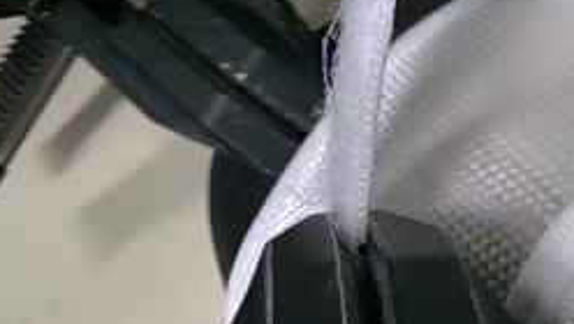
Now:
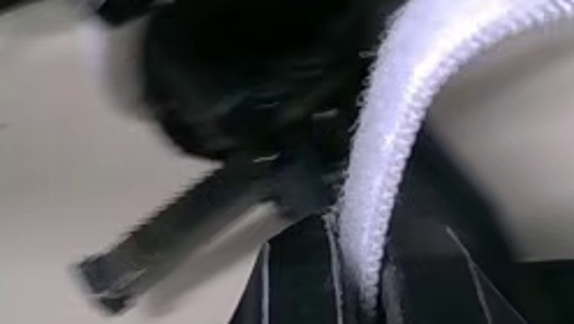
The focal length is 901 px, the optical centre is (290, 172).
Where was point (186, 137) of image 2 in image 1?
out of view
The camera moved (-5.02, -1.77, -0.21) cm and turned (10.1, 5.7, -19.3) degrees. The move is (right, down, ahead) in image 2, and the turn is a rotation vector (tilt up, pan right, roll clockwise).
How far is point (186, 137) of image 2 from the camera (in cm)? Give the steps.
Same point in image 1: out of view, so can't triangulate
Depth by eye ≈ 17.7 cm
